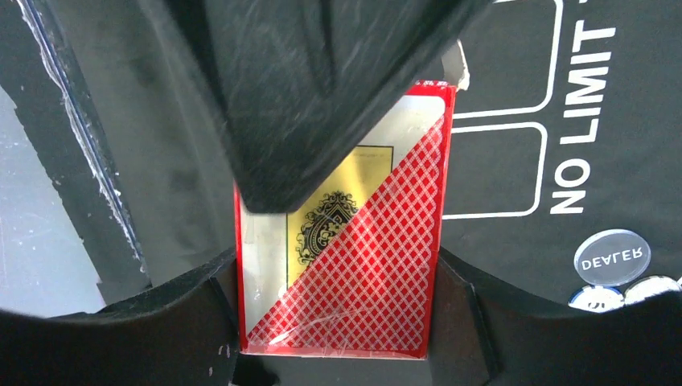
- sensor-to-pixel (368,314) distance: 11.2 cm.
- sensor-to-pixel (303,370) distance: 37.1 cm.
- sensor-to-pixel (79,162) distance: 29.7 cm.
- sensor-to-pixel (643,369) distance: 3.9 cm.
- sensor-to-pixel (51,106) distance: 27.8 cm.
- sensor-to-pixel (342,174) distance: 10.1 cm.
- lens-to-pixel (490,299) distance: 7.6 cm.
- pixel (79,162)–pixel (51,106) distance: 4.8 cm.
